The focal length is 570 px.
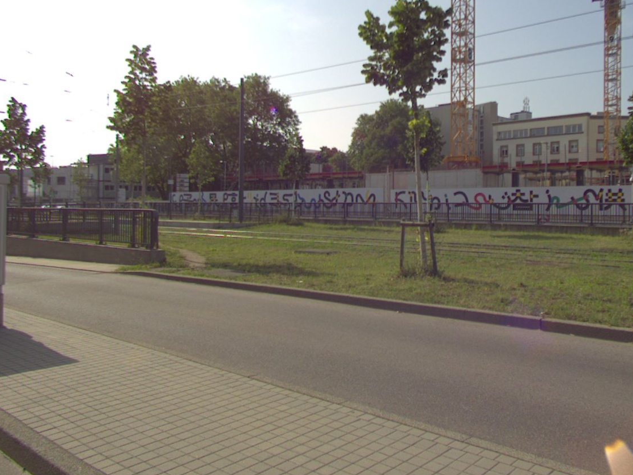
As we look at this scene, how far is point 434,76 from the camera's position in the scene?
976cm

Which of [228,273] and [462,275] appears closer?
[462,275]

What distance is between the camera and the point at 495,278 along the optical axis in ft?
32.5

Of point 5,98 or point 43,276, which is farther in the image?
point 5,98

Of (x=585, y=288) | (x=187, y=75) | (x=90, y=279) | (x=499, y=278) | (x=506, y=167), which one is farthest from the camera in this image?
(x=187, y=75)

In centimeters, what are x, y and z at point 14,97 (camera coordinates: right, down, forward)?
(-1244, -567, 2414)

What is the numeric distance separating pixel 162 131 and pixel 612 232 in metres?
18.7

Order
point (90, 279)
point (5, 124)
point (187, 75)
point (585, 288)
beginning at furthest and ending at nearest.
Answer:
point (187, 75), point (5, 124), point (90, 279), point (585, 288)

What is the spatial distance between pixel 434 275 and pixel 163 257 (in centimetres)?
781

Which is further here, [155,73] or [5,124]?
[5,124]

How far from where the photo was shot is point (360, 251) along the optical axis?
1654 centimetres

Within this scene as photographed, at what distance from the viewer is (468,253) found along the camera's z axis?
48.6ft

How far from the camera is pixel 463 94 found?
167 feet

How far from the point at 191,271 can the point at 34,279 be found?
3141mm

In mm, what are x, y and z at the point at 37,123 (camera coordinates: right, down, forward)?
(-11545, -4614, 24199)

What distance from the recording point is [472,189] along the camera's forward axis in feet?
148

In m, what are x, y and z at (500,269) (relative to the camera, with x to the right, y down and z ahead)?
(3.92, 0.67, 11.86)

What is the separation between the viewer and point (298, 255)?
15.0 meters

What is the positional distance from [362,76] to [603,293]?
564 centimetres

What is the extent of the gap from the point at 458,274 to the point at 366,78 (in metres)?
4.00

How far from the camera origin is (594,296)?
313 inches

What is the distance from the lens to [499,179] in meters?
50.3

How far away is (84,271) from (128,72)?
268 inches
